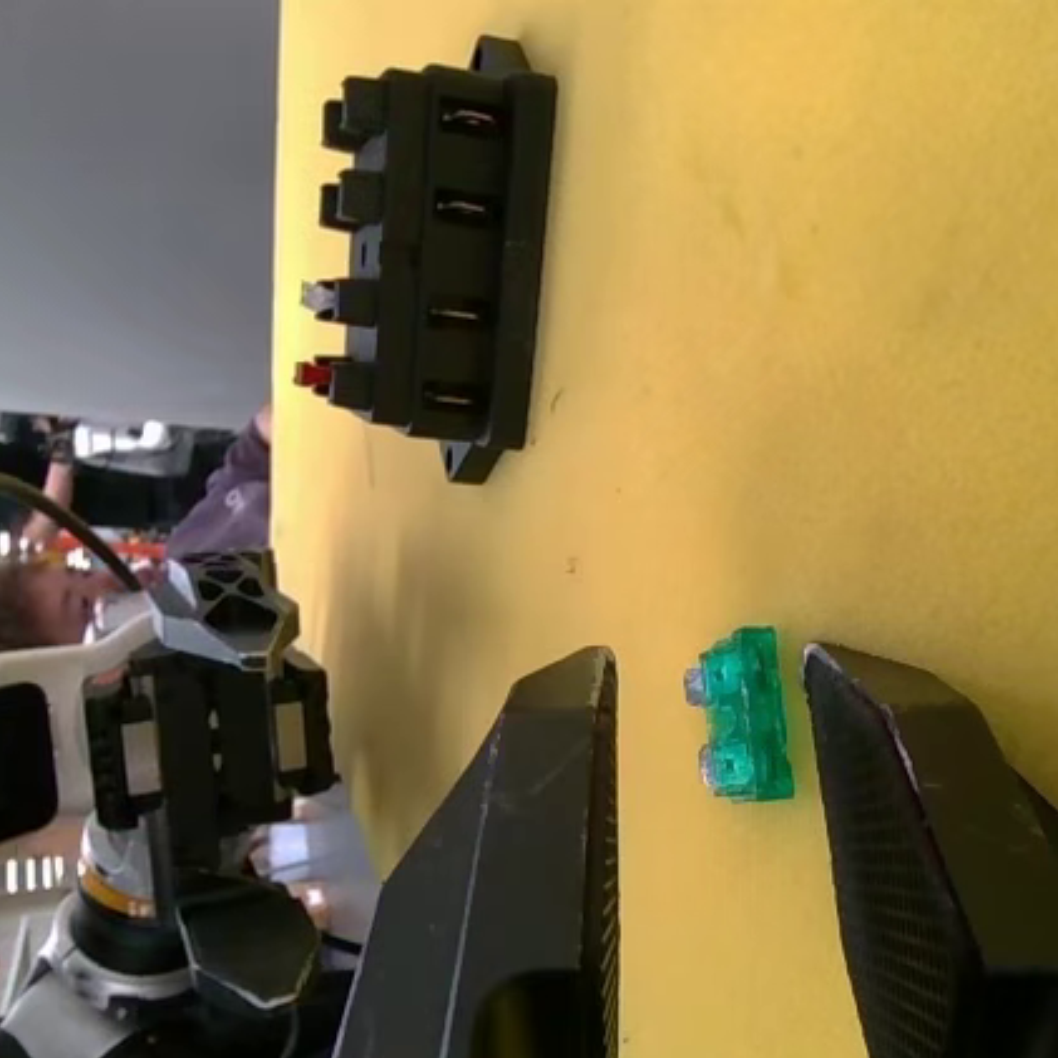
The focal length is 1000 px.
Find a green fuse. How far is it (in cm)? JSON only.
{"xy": [745, 717], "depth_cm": 10.8}
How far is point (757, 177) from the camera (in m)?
0.110
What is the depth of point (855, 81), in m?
0.095
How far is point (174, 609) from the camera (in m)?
0.204
